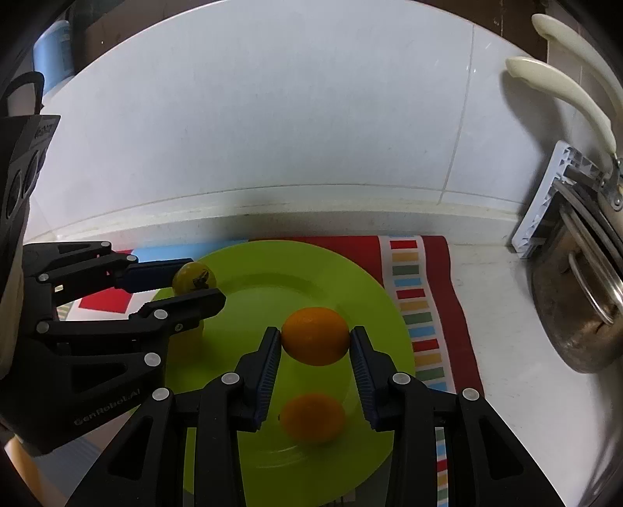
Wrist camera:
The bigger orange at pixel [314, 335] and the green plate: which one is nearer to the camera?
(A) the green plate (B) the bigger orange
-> B
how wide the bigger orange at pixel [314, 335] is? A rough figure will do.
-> 3 centimeters
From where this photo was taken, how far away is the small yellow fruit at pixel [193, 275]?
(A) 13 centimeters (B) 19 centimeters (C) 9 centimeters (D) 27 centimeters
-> A
